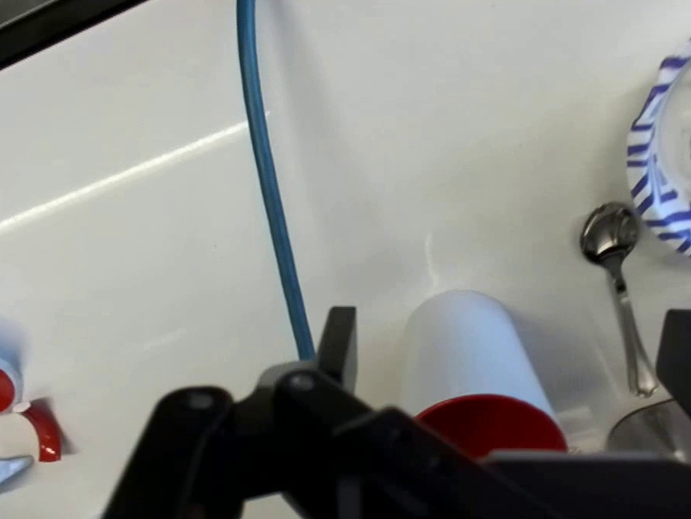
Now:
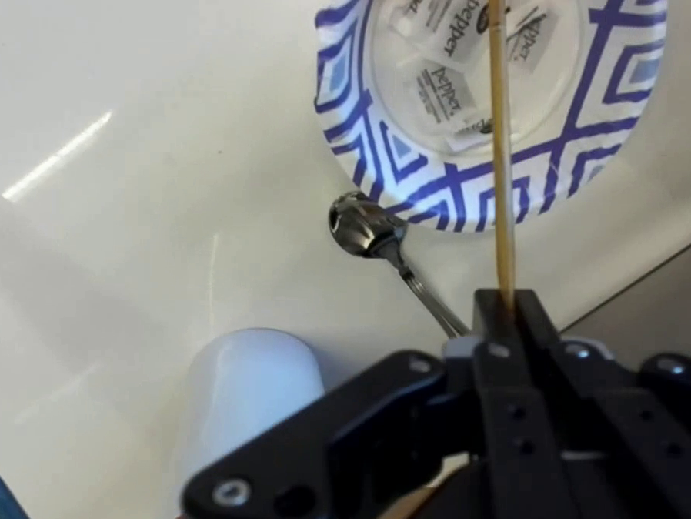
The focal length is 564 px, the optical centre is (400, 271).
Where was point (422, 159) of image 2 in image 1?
[674, 193]
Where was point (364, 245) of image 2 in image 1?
[600, 249]
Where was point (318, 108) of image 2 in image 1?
[634, 128]
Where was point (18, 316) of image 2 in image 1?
[318, 230]
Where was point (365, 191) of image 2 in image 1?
[636, 202]
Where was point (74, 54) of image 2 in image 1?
[457, 46]
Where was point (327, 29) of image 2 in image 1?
[668, 71]
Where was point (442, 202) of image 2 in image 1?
[688, 229]
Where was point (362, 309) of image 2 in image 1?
[567, 307]
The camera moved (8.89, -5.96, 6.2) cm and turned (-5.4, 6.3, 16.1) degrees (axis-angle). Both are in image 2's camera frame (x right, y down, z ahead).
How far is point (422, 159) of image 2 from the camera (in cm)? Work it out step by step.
Same point in image 1: (674, 193)
Lens distortion: small
Without the rotation = (674, 193) rotated by (5.4, -6.3, -16.1) degrees = (569, 80)
Disparity in x = 569 - 422 = 147 px
Pixels from centre = 569 - 400 = 169 px
Depth = (focal length * move right - pixels from centre * move ahead) / disparity = (564 * 8.89 - 169 * 6.2) / 147 = (5013.96 - 1047.8) / 147 = 3966.16 / 147 = 27.0 cm
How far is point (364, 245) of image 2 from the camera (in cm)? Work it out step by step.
Same point in image 1: (600, 249)
Lens distortion: small
Without the rotation = (600, 249) rotated by (5.4, -6.3, -16.1) degrees = (514, 152)
Disparity in x = 514 - 364 = 150 px
Pixels from centre = 514 - 400 = 114 px
Depth = (focal length * move right - pixels from centre * move ahead) / disparity = (564 * 8.89 - 114 * 6.2) / 150 = (5013.96 - 706.8) / 150 = 4307.16 / 150 = 28.7 cm
